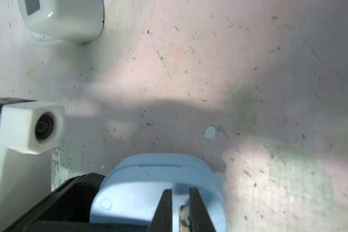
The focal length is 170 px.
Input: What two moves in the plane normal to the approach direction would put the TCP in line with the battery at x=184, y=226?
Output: Right: 0.4 cm, then down: 0.9 cm
